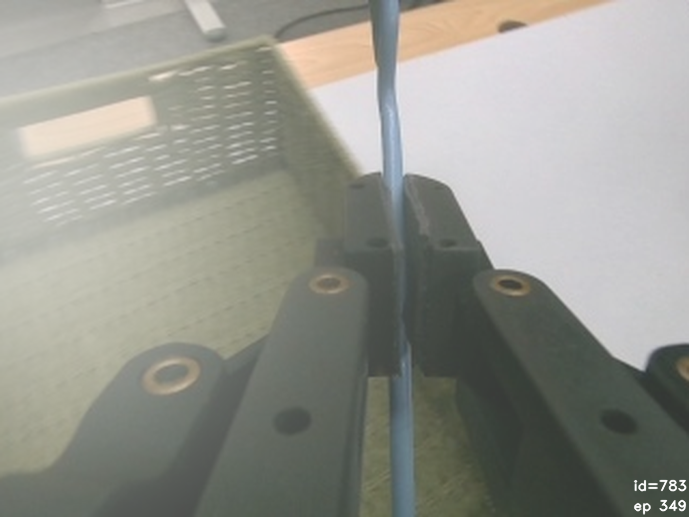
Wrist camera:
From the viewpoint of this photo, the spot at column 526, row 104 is 47.1 centimetres away.
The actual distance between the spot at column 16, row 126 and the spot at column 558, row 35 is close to 54.5 centimetres.
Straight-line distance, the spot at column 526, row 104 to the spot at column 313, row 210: 26.0 centimetres.
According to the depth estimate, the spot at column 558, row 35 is 53.6 centimetres from the camera.
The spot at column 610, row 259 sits 38.1 centimetres from the camera.
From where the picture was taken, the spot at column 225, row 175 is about 39.1 centimetres away.
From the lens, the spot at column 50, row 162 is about 31.4 centimetres away.
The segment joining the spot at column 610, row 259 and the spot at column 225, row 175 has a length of 32.9 centimetres.
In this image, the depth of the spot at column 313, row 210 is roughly 37.8 centimetres.
